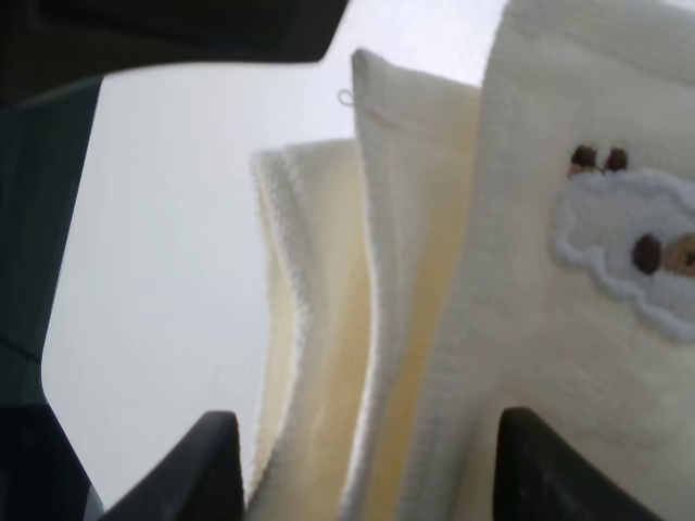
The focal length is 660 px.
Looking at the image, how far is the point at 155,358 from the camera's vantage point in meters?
0.374

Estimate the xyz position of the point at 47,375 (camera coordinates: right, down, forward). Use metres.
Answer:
(-0.228, 0.084, 0.504)

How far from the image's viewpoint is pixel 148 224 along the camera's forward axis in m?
0.389

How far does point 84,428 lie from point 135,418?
7.9 centimetres

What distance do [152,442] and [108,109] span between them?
0.721 feet

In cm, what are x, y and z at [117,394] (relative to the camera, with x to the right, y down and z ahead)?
(-14.2, 8.1, 40.9)

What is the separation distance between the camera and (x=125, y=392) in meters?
0.401

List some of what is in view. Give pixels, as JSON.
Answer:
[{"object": "towel", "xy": [430, 323]}]

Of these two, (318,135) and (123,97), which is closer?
(318,135)

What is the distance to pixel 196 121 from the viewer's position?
0.351 meters

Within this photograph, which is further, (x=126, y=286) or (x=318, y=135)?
(x=126, y=286)

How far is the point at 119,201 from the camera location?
42.2cm

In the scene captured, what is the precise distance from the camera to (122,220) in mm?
418

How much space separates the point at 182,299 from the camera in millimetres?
354

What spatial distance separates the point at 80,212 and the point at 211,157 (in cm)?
17.9

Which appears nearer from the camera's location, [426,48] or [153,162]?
[426,48]

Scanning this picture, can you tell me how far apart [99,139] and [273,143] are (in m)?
0.207

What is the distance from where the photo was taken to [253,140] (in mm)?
309
